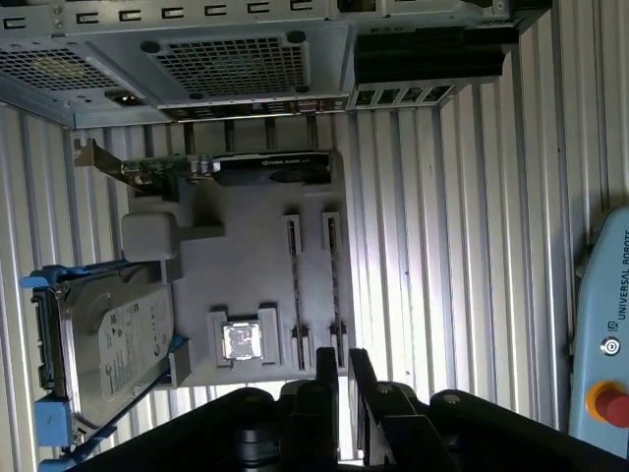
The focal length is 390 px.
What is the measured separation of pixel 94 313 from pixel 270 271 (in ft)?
0.511

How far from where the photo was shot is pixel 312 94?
1.013 feet

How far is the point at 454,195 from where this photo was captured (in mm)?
372

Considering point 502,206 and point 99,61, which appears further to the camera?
point 502,206

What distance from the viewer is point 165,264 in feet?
1.082

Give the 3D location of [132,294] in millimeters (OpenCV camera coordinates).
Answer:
(-140, 41, 295)

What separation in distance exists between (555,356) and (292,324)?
26.2 centimetres

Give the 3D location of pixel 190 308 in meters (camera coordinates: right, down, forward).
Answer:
(-0.119, 0.065, 0.369)

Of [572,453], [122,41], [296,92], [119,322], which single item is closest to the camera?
[572,453]

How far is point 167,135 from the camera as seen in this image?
14.53 inches

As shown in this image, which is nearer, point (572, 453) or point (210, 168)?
point (572, 453)

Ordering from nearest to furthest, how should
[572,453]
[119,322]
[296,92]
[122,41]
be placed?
[572,453] < [122,41] < [119,322] < [296,92]

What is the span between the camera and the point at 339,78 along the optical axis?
0.278m

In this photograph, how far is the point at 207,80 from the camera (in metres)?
0.268

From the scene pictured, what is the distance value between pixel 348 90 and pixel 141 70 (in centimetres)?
15.0

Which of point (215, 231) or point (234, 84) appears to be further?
point (215, 231)

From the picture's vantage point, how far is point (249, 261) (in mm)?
366

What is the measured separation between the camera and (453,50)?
22.0cm

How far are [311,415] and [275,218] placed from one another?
277 millimetres

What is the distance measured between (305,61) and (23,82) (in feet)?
0.695

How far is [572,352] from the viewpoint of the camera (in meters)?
0.377

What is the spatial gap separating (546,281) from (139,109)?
1.376ft

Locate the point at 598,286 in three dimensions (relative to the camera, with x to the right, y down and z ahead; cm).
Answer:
(25.0, 4.1, 34.0)
